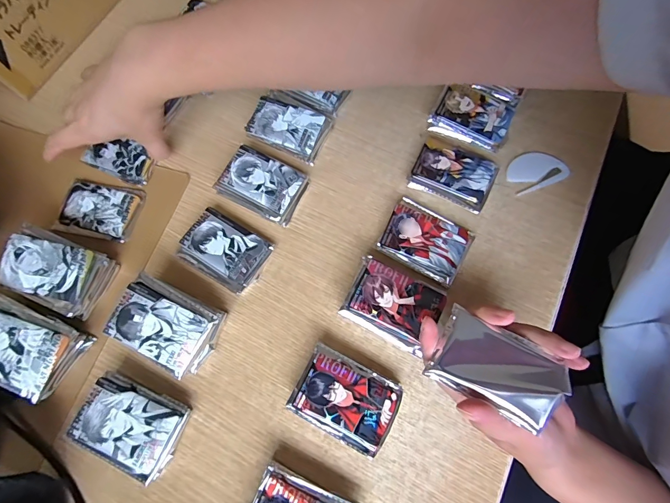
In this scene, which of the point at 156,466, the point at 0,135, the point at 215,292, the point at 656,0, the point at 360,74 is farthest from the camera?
the point at 0,135

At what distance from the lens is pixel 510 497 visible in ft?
1.58

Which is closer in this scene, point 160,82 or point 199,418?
point 160,82

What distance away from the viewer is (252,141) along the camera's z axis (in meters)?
0.46

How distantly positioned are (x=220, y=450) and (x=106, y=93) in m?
0.34

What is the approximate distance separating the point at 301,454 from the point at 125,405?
0.16 metres

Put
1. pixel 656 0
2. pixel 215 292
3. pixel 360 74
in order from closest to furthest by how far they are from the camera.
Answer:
pixel 656 0
pixel 360 74
pixel 215 292

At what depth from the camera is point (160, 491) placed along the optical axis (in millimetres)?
342

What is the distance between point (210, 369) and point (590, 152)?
0.50 metres

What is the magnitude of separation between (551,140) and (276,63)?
1.118 feet

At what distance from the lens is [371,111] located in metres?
0.47

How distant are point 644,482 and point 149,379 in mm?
477

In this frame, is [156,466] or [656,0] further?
[156,466]

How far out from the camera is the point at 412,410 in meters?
0.35

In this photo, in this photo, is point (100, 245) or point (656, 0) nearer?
point (656, 0)

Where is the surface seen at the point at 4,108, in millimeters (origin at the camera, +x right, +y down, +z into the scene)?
(-433, -189, 500)

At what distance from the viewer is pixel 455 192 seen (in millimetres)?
409

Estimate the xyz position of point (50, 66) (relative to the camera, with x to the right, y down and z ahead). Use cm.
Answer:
(-38.2, -25.0, 50.9)

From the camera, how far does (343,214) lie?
0.42 metres

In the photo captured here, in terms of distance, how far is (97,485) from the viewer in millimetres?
350

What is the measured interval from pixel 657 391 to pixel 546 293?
150 millimetres

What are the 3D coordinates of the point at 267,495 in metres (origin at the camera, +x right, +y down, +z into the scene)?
(-0.054, 0.199, 0.312)

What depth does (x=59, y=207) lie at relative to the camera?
0.45 m
